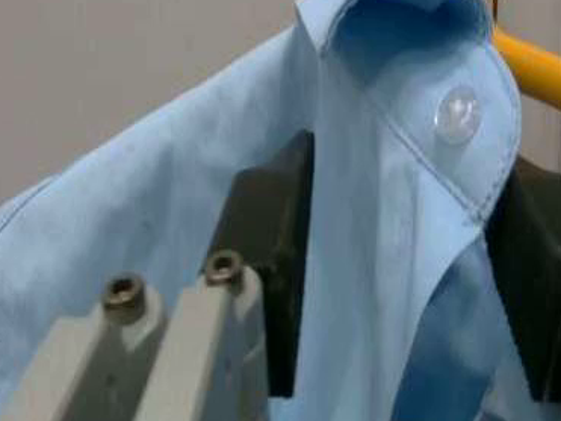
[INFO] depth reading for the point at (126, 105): 57.6 cm
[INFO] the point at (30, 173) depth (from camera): 55.1 cm
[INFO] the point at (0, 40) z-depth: 52.0 cm
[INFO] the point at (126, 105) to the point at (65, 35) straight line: 7.9 cm
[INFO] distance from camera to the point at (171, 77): 59.0 cm
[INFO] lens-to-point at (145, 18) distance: 56.9 cm
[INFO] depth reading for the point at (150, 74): 58.1 cm
